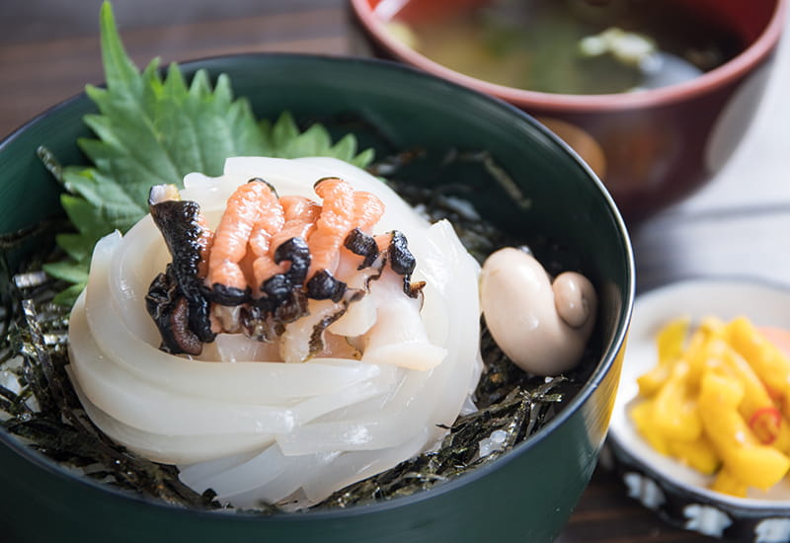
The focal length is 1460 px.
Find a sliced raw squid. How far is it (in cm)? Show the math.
Pixel: (290, 364)
Endpoints: (68, 370), (477, 326)
Apparent span = √((477 − 68)² + (370 − 326)²) = 411 px
Actual span ≈ 9.0 cm
Distance = focal length × actual span ÷ apparent span = 1460 × 9.0 ÷ 411 = 32.0 cm
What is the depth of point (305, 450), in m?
0.32
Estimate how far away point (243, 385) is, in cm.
31.5
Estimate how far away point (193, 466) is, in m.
0.32
